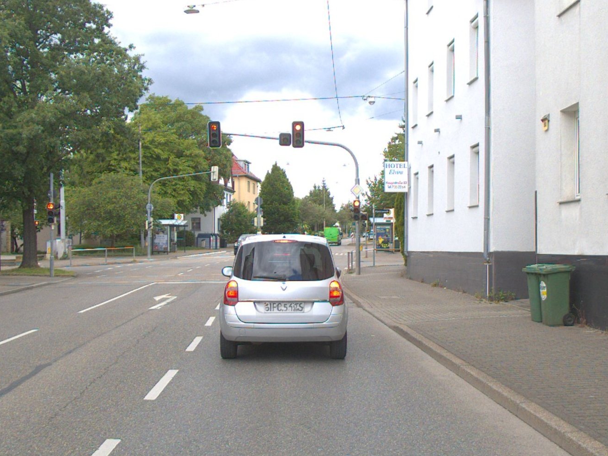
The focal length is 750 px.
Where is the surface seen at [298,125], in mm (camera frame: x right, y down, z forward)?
(-228, -4038, 30806)

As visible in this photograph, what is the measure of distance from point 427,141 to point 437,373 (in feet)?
50.0

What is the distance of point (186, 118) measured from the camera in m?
76.8

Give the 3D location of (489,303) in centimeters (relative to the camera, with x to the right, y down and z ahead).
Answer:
(406, 157, 1619)

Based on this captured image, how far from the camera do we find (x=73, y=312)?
16.3 metres

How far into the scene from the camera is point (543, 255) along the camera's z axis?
1349 cm

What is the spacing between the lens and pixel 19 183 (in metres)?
34.3

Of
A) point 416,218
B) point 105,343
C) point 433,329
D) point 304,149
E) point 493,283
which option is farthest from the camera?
point 304,149

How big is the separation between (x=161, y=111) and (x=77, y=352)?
72084 mm

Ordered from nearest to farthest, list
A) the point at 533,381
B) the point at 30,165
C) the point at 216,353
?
1. the point at 533,381
2. the point at 216,353
3. the point at 30,165

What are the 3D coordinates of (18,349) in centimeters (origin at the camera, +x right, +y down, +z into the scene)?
(-404, 164, 1061)

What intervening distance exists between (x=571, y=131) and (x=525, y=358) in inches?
208

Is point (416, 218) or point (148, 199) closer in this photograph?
point (416, 218)

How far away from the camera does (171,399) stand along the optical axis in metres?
7.10

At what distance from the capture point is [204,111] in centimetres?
7848

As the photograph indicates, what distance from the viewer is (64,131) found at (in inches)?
1443

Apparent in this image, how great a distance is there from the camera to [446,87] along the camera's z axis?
68.8 feet

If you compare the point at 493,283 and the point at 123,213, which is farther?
the point at 123,213

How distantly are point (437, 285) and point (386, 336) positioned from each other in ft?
33.0

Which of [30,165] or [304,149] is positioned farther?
[30,165]

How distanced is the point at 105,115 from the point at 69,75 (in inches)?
98.2

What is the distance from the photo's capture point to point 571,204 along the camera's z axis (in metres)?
12.2

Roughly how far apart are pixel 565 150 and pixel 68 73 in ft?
82.4
